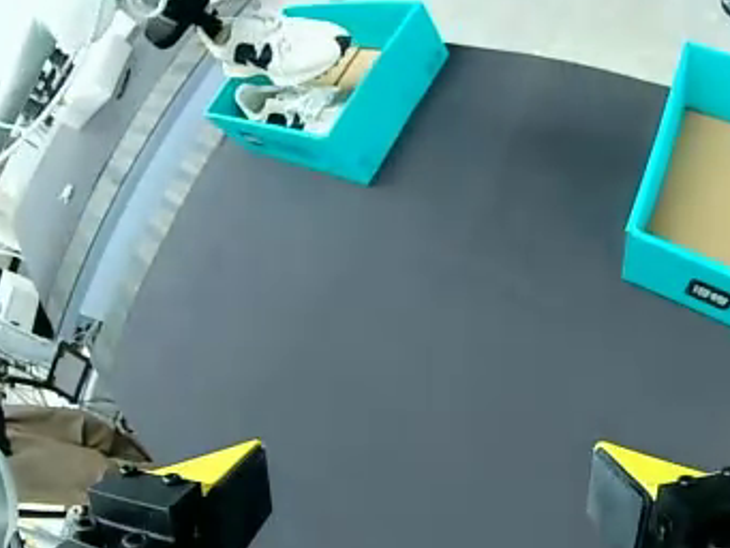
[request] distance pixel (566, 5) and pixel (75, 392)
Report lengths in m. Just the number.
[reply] 2.90
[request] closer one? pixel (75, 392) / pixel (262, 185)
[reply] pixel (262, 185)
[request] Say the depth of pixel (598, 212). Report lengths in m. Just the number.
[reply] 0.53
